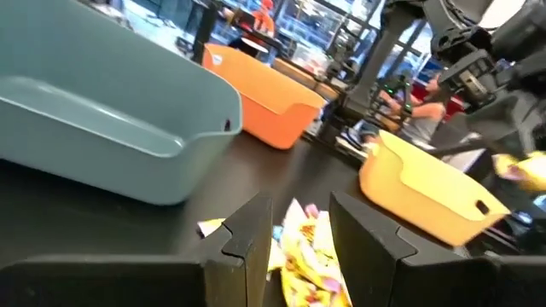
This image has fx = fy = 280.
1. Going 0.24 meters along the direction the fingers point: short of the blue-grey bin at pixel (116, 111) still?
Yes.
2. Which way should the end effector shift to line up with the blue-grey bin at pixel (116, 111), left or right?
It's left for the blue-grey bin at pixel (116, 111).
